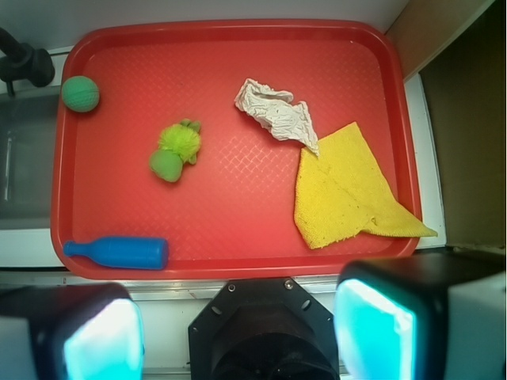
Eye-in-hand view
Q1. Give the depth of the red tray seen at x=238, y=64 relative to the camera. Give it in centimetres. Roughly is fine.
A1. Around 30 centimetres.

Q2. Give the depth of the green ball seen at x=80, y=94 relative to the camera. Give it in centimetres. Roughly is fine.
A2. Around 27 centimetres.

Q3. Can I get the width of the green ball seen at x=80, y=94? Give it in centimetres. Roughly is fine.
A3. Around 4 centimetres.

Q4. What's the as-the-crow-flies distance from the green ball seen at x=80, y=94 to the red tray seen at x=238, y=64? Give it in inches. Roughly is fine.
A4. Around 7 inches.

